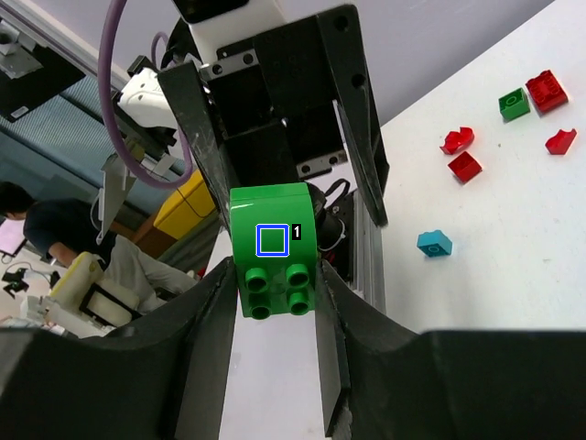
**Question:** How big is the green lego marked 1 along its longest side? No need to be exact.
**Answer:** 0.05 meters

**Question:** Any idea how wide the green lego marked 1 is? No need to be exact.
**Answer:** 0.03 meters

